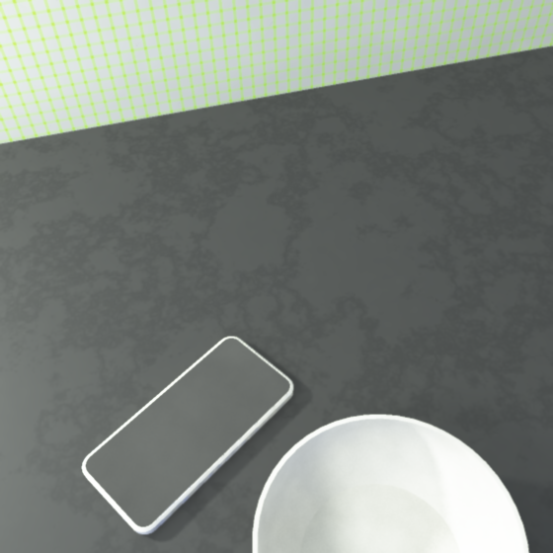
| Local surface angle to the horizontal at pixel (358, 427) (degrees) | 85 |
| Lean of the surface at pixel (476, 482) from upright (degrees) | 16 |
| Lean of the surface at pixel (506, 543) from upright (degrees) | 18 |
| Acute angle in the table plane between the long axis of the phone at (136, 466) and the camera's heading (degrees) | 46 |
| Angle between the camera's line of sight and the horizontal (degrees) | 51 |
